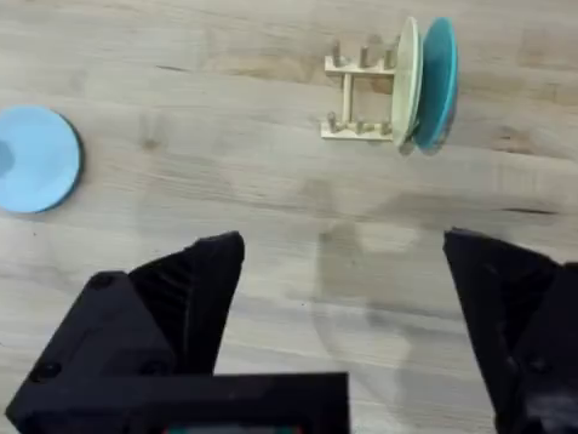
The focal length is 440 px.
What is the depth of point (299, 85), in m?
0.469
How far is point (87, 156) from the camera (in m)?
0.475
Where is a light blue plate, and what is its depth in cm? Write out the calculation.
Position in the image: (27, 149)
Edge pixels: (27, 106), (27, 211)
Size in the image = 211 - 106 = 105 px
True size ≈ 11.3 cm
Depth = focal length · true size / size in the image = 440 · 11.3 / 105 = 47.4 cm
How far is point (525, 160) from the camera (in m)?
0.458
